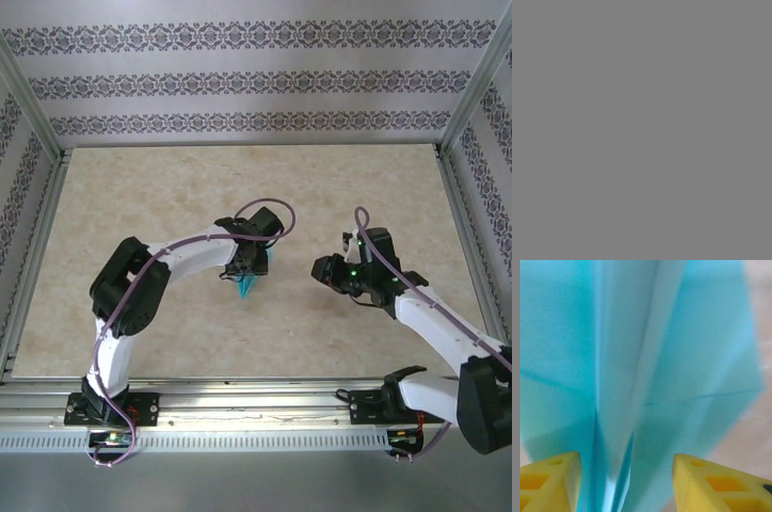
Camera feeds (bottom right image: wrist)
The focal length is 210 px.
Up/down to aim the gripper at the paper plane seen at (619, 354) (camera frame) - up
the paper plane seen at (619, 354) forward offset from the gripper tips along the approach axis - 0.03 metres
